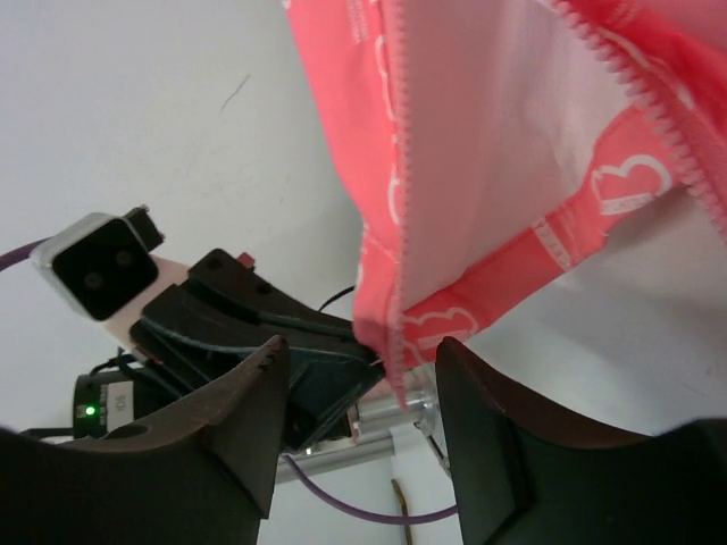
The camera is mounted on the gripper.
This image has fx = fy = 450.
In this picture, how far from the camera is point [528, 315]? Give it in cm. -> about 24.3 cm
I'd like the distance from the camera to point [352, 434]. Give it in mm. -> about 453 mm
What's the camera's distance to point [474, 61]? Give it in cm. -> about 12.7 cm
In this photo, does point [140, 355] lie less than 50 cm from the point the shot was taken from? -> yes
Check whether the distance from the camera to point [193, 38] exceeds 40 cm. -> yes
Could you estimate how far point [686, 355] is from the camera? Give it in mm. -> about 143 mm
